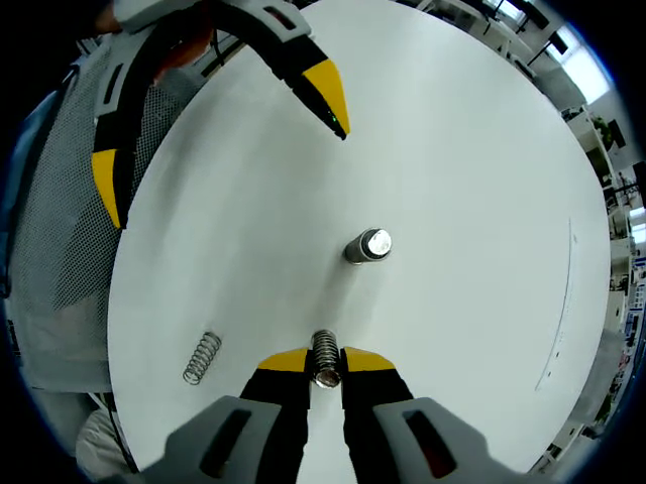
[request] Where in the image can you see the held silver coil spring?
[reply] [325, 344]
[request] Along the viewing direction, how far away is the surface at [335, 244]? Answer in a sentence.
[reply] Along the camera's viewing axis, the surface at [335, 244] is 6.0 inches out.
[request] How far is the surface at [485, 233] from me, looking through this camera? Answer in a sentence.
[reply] The surface at [485, 233] appears at a camera distance of 6.4 inches.
